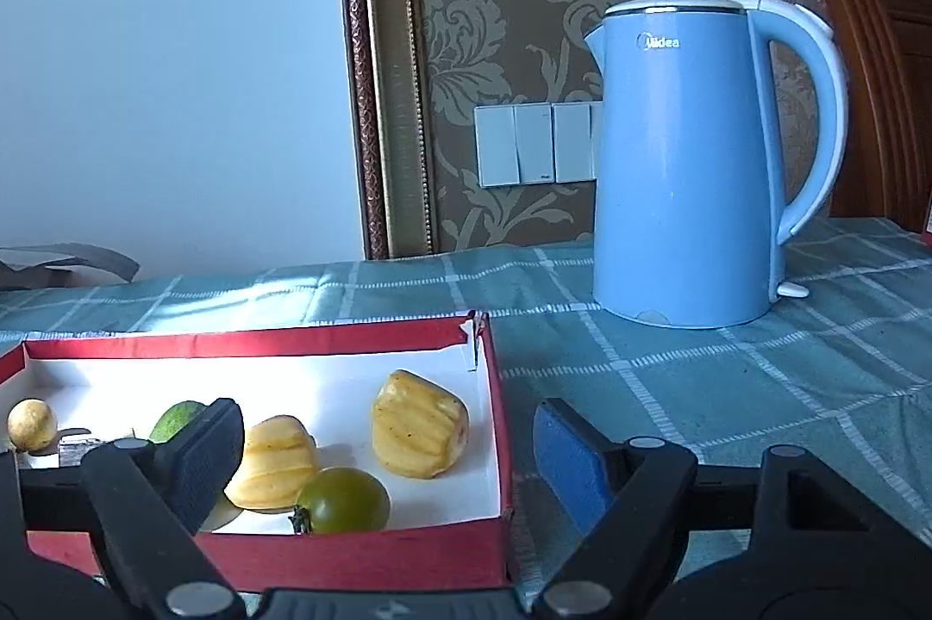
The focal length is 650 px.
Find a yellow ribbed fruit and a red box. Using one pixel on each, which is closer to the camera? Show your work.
Yellow ribbed fruit: at (417, 418), depth ≈ 27.4 cm
Red box: at (331, 372), depth ≈ 38.1 cm
Depths: 27.4 < 38.1
Closer to the camera: yellow ribbed fruit
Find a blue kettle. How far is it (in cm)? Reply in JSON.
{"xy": [695, 220], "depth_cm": 40.9}
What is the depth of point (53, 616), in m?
0.048
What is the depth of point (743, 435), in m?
0.280
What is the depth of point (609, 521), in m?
0.071
